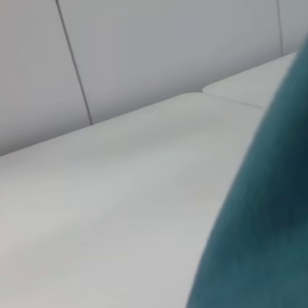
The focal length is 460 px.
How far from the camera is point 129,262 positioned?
361 millimetres

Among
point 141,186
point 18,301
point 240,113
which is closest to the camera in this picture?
point 18,301

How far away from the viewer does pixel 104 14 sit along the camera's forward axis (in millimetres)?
686

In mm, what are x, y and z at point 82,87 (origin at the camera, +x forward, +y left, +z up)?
(704, 107, 99)

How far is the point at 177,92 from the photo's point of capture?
0.78 metres

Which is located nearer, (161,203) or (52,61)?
(161,203)

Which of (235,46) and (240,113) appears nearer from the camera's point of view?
(240,113)

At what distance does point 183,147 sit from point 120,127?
0.14 meters

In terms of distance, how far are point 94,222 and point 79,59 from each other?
333 millimetres

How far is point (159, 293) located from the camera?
1.048 ft

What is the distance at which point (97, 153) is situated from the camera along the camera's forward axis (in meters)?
0.58

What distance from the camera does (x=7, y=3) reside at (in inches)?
24.45

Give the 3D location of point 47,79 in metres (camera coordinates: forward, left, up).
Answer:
(0.674, 0.151, 0.107)

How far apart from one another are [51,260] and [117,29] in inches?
16.41

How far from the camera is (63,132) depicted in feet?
2.31

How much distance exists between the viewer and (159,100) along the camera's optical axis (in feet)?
2.51

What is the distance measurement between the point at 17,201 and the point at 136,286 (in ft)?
0.73

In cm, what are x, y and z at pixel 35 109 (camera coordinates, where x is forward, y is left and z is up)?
(67.8, 16.9, 6.4)

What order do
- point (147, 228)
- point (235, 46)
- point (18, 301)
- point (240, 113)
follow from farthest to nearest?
1. point (235, 46)
2. point (240, 113)
3. point (147, 228)
4. point (18, 301)

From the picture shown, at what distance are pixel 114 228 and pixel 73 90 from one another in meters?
0.34

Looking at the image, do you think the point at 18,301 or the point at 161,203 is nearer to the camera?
the point at 18,301

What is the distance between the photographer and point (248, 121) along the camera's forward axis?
0.58 m

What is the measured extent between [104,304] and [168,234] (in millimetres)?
84
